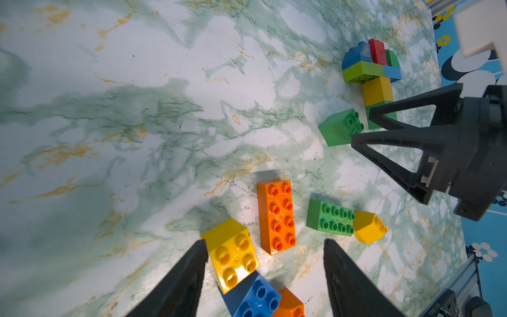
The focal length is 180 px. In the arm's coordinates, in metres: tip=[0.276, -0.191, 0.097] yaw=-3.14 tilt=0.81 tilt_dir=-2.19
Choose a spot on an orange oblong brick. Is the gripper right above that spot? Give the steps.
Orange oblong brick: pixel (276, 216)
Where the gripper would land: (214, 219)
Offset right in the image ≈ 0.057 m
Offset up in the image ≈ 0.000 m
Image right, in the arm's axes = (cos(yaw), sin(yaw)) = (cos(-3.14), sin(-3.14)) = (-1.000, -0.002)
Image up, in the arm's axes = (-sin(yaw), cos(yaw)) = (0.002, -1.000)
Move = offset right × image right + offset up × image up = 0.057 × (-1.000, -0.002) + 0.000 × (0.002, -1.000) = (-0.057, 0.000) m
New position = tip + move = (0.276, -0.191) + (-0.057, 0.000) = (0.219, -0.191) m
Distance to move = √((-0.057)² + 0.000²) = 0.057 m
Lined up (within 0.02 m)? 0.057 ≥ 0.02, so no
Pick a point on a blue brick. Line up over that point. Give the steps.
Blue brick: pixel (255, 299)
Where the gripper would land: (214, 219)
Offset right in the image ≈ 0.023 m
Offset up in the image ≈ -0.053 m
Image right, in the arm's axes = (cos(yaw), sin(yaw)) = (cos(-3.14), sin(-3.14)) = (-1.000, -0.002)
Image up, in the arm's axes = (-sin(yaw), cos(yaw)) = (0.002, -1.000)
Move = offset right × image right + offset up × image up = 0.023 × (-1.000, -0.002) + (-0.053) × (0.002, -1.000) = (-0.023, 0.053) m
New position = tip + move = (0.276, -0.191) + (-0.023, 0.053) = (0.253, -0.138) m
Distance to move = √((-0.023)² + 0.053²) = 0.058 m
Lined up already (within 0.02 m)? 0.058 ≥ 0.02, so no
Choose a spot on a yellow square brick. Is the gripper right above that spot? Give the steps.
Yellow square brick: pixel (233, 255)
Where the gripper would land: (214, 219)
Offset right in the image ≈ 0.004 m
Offset up in the image ≈ -0.019 m
Image right, in the arm's axes = (cos(yaw), sin(yaw)) = (cos(-3.14), sin(-3.14)) = (-1.000, -0.002)
Image up, in the arm's axes = (-sin(yaw), cos(yaw)) = (0.002, -1.000)
Move = offset right × image right + offset up × image up = 0.004 × (-1.000, -0.002) + (-0.019) × (0.002, -1.000) = (-0.004, 0.019) m
New position = tip + move = (0.276, -0.191) + (-0.004, 0.019) = (0.272, -0.172) m
Distance to move = √((-0.004)² + 0.019²) = 0.019 m
Lined up (within 0.02 m)? 0.019 < 0.02, so yes
